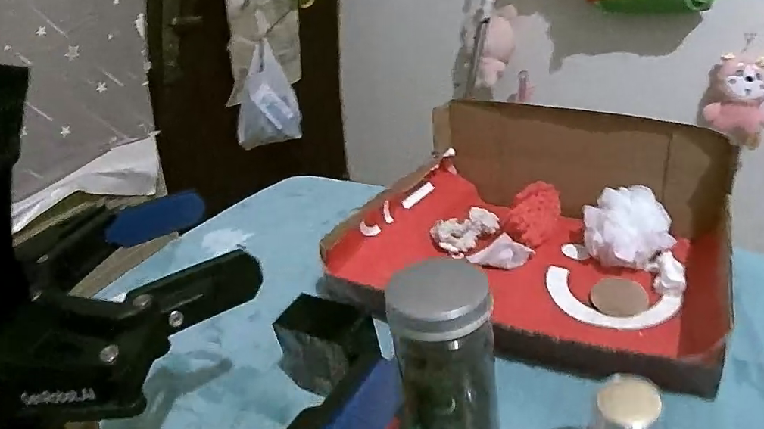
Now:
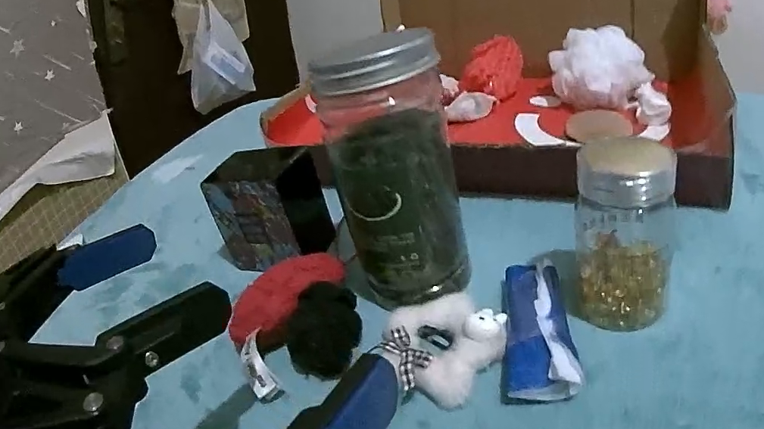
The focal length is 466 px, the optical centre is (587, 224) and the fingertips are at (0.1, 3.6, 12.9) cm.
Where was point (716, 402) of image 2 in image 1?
out of view
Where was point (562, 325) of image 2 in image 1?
out of view
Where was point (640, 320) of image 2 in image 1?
out of view
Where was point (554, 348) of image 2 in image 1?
out of view
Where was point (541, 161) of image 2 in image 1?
[566, 349]
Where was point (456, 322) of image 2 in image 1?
out of view
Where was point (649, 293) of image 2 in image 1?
out of view
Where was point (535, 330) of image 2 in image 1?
out of view
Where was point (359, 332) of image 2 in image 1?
out of view
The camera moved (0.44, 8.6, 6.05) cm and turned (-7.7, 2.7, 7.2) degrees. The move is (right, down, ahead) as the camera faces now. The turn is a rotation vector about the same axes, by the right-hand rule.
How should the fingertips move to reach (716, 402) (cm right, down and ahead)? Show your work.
Match in image 1: out of view, so can't triangulate
Estimated depth ~ 17.2 cm
Right of the camera ~ 5.2 cm
Down from the camera ~ 7.1 cm
Offset = (right, down, depth) - fingertips = (5.2, 7.1, 17.2) - (0.1, 3.6, 12.9) = (5.1, 3.5, 4.3) cm
Between the fingers? no
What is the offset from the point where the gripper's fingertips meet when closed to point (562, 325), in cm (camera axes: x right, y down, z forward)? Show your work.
Match in image 1: out of view, so can't triangulate
Estimated depth ~ 19.3 cm
Right of the camera = (x - centre x) * depth / focal length = (562 - 587) * 19.3 / 466 = -1.0 cm
Down from the camera = (y - centre y) * depth / focal length = (325 - 224) * 19.3 / 466 = 4.2 cm
Offset = (right, down, depth) - fingertips = (-1.0, 4.2, 19.3) - (0.1, 3.6, 12.9) = (-1.1, 0.6, 6.4) cm
Between the fingers? no
